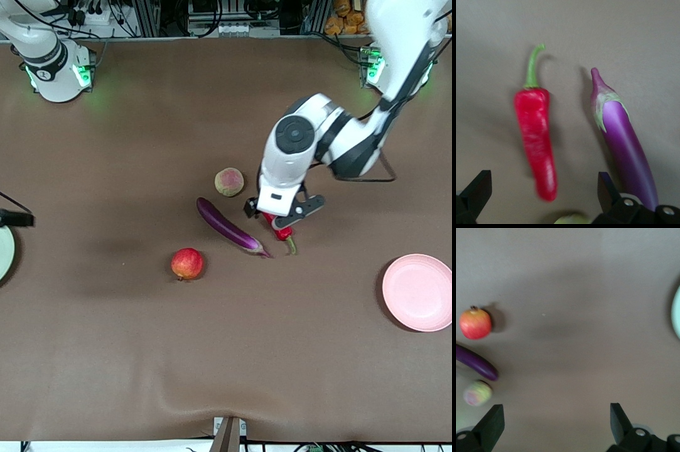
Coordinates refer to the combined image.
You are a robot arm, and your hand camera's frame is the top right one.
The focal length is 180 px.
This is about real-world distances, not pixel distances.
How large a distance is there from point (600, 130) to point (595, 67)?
0.071 m

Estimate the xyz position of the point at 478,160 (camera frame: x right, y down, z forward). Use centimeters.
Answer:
(-11.8, 6.4, 23.0)

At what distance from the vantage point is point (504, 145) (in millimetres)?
230

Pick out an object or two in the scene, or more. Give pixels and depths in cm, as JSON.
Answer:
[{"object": "eggplant", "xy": [624, 145], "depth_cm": 19.8}, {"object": "chili", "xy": [537, 140], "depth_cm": 19.6}]

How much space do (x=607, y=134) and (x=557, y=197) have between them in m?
0.118

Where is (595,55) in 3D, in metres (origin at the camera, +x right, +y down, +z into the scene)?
(0.033, -0.067, 0.219)

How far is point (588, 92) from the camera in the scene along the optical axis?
0.225 metres

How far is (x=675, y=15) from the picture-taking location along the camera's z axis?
217 mm

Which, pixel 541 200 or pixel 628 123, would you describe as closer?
pixel 628 123

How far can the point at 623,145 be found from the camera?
0.651 ft

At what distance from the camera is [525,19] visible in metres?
0.206

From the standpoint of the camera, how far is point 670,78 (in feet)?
0.753

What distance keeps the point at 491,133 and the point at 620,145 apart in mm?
157

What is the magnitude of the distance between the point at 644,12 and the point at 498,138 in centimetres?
23.2

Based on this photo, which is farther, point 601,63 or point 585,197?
point 585,197

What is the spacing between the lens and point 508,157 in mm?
233

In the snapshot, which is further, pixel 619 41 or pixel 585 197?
pixel 585 197

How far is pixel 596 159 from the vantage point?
241 millimetres
